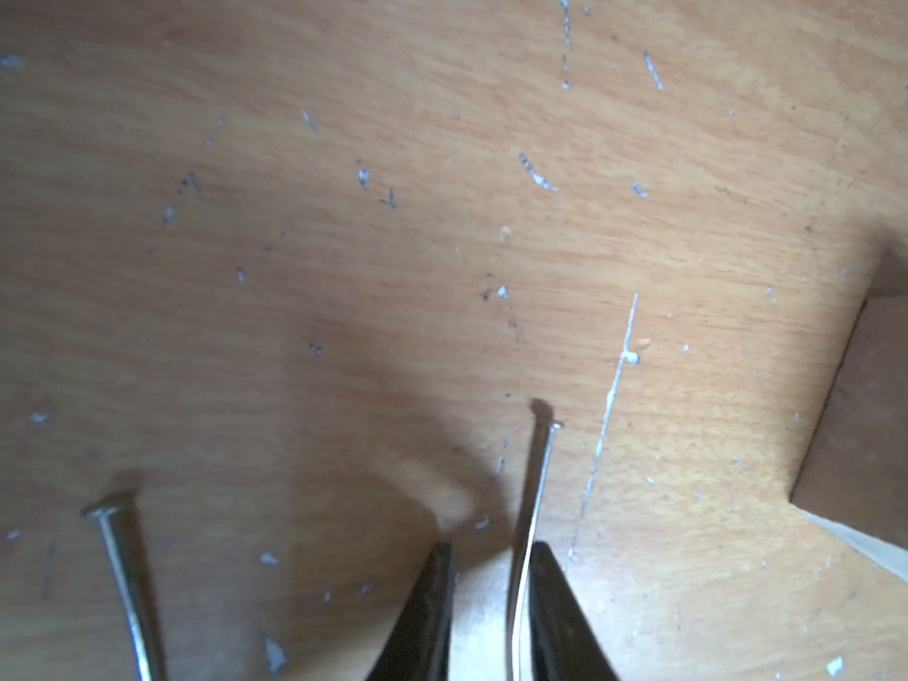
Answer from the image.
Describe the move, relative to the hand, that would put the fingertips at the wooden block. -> 12.1 centimeters to the right, 0.7 centimeters up and 1.8 centimeters forward.
